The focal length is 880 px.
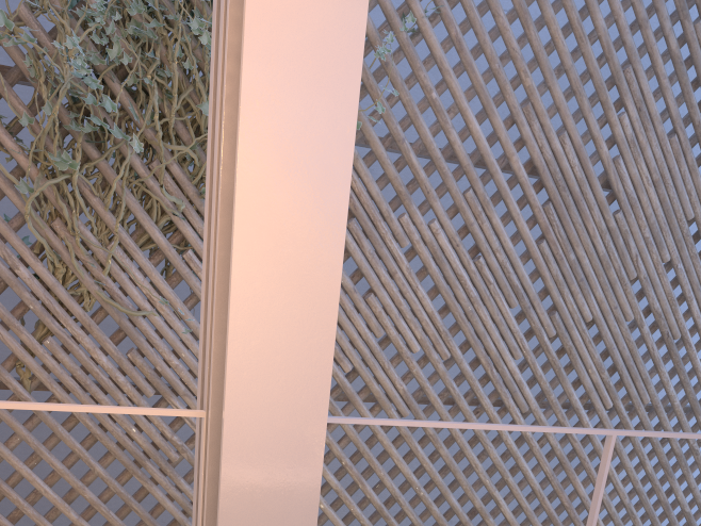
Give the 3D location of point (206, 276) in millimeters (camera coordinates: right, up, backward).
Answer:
(-202, -17, -1331)

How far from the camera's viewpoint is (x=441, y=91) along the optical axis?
3.25 m

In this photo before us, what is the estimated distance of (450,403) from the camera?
11.2 feet

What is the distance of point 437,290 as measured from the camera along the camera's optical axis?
10.8 feet

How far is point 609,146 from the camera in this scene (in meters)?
3.59

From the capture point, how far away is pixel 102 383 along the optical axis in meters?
2.69

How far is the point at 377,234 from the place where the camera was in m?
3.10

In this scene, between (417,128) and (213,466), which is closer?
(213,466)

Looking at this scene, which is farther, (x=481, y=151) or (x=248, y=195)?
(x=481, y=151)

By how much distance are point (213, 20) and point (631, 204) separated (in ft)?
8.36

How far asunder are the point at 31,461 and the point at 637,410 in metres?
2.39

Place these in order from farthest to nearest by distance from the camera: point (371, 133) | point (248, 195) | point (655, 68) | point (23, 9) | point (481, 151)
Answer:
point (655, 68)
point (481, 151)
point (371, 133)
point (23, 9)
point (248, 195)

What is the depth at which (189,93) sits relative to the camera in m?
2.79

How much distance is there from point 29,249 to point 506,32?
163 cm

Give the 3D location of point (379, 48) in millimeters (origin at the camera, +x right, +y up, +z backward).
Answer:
(81, 563, -3047)

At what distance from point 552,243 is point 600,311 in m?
0.35

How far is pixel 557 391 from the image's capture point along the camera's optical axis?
16.2ft

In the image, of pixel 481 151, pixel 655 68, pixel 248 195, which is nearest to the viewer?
pixel 248 195

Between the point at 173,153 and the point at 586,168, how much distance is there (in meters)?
1.47

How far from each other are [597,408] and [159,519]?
6.80 ft

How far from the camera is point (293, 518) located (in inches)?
48.8

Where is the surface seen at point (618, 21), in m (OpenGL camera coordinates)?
(0.87, 0.71, -3.50)

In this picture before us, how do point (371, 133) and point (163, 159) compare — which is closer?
point (163, 159)
